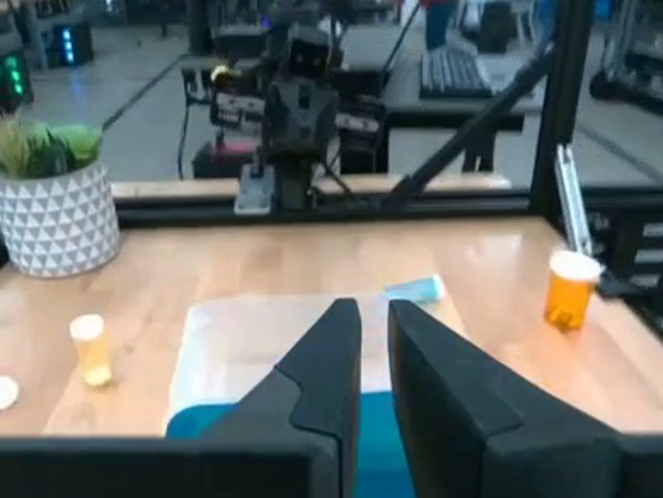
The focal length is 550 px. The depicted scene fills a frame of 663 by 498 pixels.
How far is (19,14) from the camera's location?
16.550ft

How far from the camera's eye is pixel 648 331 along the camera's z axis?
0.558 m

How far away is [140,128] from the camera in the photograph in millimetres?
4061

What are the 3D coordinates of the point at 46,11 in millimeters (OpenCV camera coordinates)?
(-2807, -2343, 5280)

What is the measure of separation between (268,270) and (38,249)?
0.869 ft

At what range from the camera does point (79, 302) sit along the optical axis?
60.7 centimetres

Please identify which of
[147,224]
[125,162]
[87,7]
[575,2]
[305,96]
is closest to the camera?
[305,96]

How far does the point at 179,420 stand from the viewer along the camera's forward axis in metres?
0.369

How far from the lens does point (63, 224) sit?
621 millimetres

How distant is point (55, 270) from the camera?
2.108 feet

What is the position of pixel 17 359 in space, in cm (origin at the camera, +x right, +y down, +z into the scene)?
(-29.9, 10.5, 52.2)

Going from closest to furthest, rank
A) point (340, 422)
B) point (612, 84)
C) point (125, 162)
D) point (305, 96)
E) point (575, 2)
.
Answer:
point (340, 422) → point (305, 96) → point (575, 2) → point (612, 84) → point (125, 162)

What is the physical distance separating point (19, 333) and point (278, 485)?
612 millimetres

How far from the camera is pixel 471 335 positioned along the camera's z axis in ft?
1.815

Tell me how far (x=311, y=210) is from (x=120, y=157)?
121.67 inches

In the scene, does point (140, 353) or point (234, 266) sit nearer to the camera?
point (140, 353)

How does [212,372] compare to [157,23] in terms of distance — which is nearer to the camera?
[212,372]

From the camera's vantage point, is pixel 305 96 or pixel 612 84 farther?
pixel 612 84

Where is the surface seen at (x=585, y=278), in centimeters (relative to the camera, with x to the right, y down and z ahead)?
(24.4, 2.8, 53.2)

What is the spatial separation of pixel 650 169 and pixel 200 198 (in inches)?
126.45

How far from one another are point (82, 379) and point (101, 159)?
10.93 inches

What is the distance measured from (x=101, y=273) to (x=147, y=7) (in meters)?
5.612

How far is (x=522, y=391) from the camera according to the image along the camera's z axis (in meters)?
0.069
